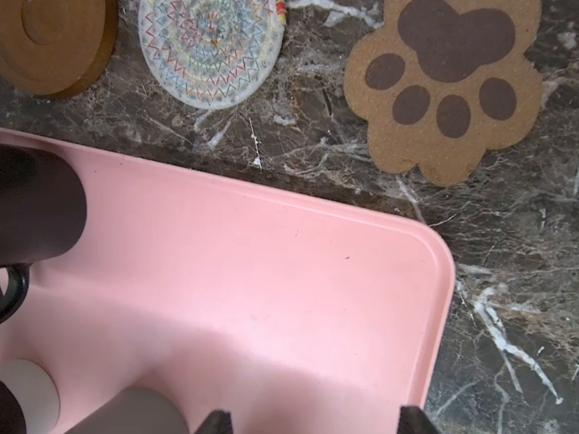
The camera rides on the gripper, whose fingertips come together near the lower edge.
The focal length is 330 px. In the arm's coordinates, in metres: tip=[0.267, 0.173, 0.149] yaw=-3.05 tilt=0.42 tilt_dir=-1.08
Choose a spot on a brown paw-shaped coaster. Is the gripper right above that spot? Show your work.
Brown paw-shaped coaster: at (458, 153)
Going straight down, the gripper lands at: (351, 301)
Offset right in the picture ≈ 0.066 m
Offset up in the picture ≈ 0.091 m
Picture right, in the arm's axes = (cos(yaw), sin(yaw)) = (cos(-3.05), sin(-3.05)) = (-0.996, -0.091)
Picture up, in the arm's axes = (-sin(yaw), cos(yaw)) = (0.091, -0.996)
Move = offset right × picture right + offset up × picture up = 0.066 × (-0.996, -0.091) + 0.091 × (0.091, -0.996) = (-0.057, -0.097) m
New position = tip + move = (0.267, 0.173) + (-0.057, -0.097) = (0.210, 0.076) m
Length of the move = √((-0.057)² + (-0.097)²) = 0.113 m
Lined up (within 0.02 m)? 0.113 ≥ 0.02, so no
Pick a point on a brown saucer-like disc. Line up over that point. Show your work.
Brown saucer-like disc: at (46, 18)
Going straight down, the gripper lands at: (351, 301)
Offset right in the picture ≈ -0.224 m
Offset up in the picture ≈ 0.188 m
Picture right, in the arm's axes = (cos(yaw), sin(yaw)) = (cos(-3.05), sin(-3.05)) = (-0.996, -0.091)
Picture up, in the arm's axes = (-sin(yaw), cos(yaw)) = (0.091, -0.996)
Move = offset right × picture right + offset up × picture up = -0.224 × (-0.996, -0.091) + 0.188 × (0.091, -0.996) = (0.240, -0.167) m
New position = tip + move = (0.267, 0.173) + (0.240, -0.167) = (0.507, 0.006) m
Length of the move = √(0.240² + (-0.167)²) = 0.292 m
Lined up before moving (within 0.02 m)? 0.292 ≥ 0.02, so no
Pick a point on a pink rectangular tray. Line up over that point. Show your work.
Pink rectangular tray: at (253, 277)
Going straight down, the gripper lands at: (351, 301)
Offset right in the picture ≈ -0.070 m
Offset up in the picture ≈ 0.012 m
Picture right, in the arm's axes = (cos(yaw), sin(yaw)) = (cos(-3.05), sin(-3.05)) = (-0.996, -0.091)
Picture up, in the arm's axes = (-sin(yaw), cos(yaw)) = (0.091, -0.996)
Move = offset right × picture right + offset up × picture up = -0.070 × (-0.996, -0.091) + 0.012 × (0.091, -0.996) = (0.071, -0.006) m
New position = tip + move = (0.267, 0.173) + (0.071, -0.006) = (0.338, 0.167) m
Length of the move = √(0.071² + (-0.006)²) = 0.071 m
Lined up before moving (within 0.02 m)? 0.071 ≥ 0.02, so no
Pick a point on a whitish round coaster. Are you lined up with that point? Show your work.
Whitish round coaster: at (210, 28)
Going straight down, the gripper lands at: (351, 301)
Offset right in the picture ≈ -0.096 m
Offset up in the picture ≈ 0.171 m
Picture right, in the arm's axes = (cos(yaw), sin(yaw)) = (cos(-3.05), sin(-3.05)) = (-0.996, -0.091)
Picture up, in the arm's axes = (-sin(yaw), cos(yaw)) = (0.091, -0.996)
Move = offset right × picture right + offset up × picture up = -0.096 × (-0.996, -0.091) + 0.171 × (0.091, -0.996) = (0.111, -0.162) m
New position = tip + move = (0.267, 0.173) + (0.111, -0.162) = (0.378, 0.011) m
Length of the move = √(0.111² + (-0.162)²) = 0.196 m
Lined up (within 0.02 m)? 0.196 ≥ 0.02, so no
